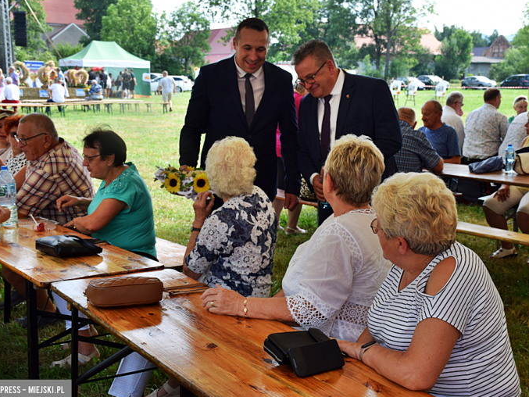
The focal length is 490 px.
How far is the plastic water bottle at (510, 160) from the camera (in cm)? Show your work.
Endpoints: (510, 144), (508, 173)
Real size ~ 28.7 cm
Size in pixels = sqrt((510 - 508)**2 + (173 - 144)**2) = 29 px
Depth = focal length * real size / size in pixels = 490 * 28.7 / 29 = 484.9 cm
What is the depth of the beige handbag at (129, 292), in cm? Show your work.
Endpoints: (85, 293), (163, 287)
Real size ~ 27.4 cm
Size in pixels = sqrt((163 - 85)**2 + (293 - 287)**2) = 78 px
Depth = focal length * real size / size in pixels = 490 * 27.4 / 78 = 172.1 cm
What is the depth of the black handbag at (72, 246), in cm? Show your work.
Endpoints: (37, 249), (97, 245)
Real size ~ 29.4 cm
Size in pixels = sqrt((97 - 37)**2 + (249 - 245)**2) = 60 px
Depth = focal length * real size / size in pixels = 490 * 29.4 / 60 = 240.1 cm
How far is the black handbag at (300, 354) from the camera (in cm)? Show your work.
Endpoints: (264, 350), (336, 340)
Real size ~ 19.5 cm
Size in pixels = sqrt((336 - 264)**2 + (350 - 340)**2) = 73 px
Depth = focal length * real size / size in pixels = 490 * 19.5 / 73 = 130.9 cm
